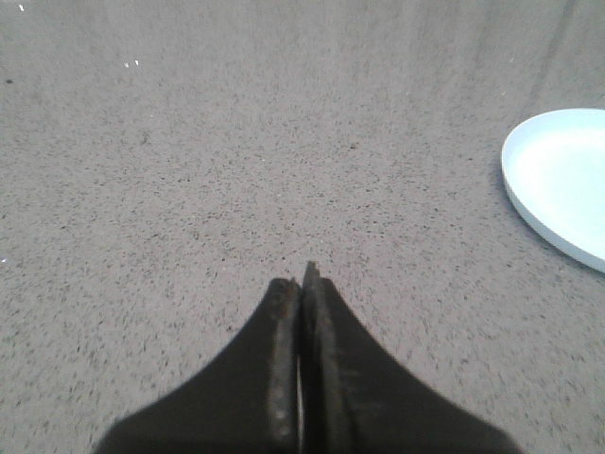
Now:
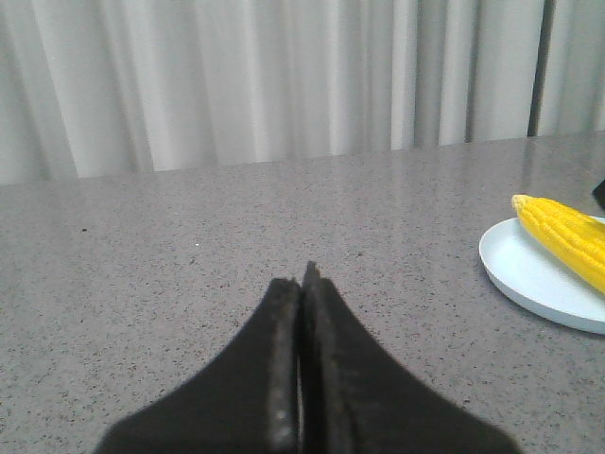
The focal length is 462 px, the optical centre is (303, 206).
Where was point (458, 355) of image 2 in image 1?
[459, 297]
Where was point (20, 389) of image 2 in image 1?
out of view
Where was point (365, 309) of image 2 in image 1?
[353, 226]
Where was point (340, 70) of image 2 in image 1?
out of view
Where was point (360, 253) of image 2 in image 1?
[354, 146]
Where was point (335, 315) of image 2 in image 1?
on the gripper
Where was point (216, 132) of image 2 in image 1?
out of view
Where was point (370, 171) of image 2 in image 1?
[374, 24]
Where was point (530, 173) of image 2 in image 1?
[569, 41]
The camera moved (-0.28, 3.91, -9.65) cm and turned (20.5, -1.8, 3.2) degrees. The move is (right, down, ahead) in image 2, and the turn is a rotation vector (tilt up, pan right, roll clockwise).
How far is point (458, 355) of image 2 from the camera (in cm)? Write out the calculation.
Same point in image 1: (459, 297)
Lens distortion: small
Corrected for the turn = (459, 297) rotated by (-20.5, 1.8, -3.2) degrees = (511, 482)
Disparity in y = 482 - 355 = 127 px
Pixels from centre = 482 - 206 = 276 px
Depth = (focal length * move down - pixels from centre * move ahead) / disparity = (462 * 3.91 - 276 * (-9.65)) / 127 = (1806.42 - (-2663.4)) / 127 = 4469.82 / 127 = 35.2 cm
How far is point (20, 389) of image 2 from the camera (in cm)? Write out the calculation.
Same point in image 1: out of view, so can't triangulate
Depth ≈ 34.8 cm
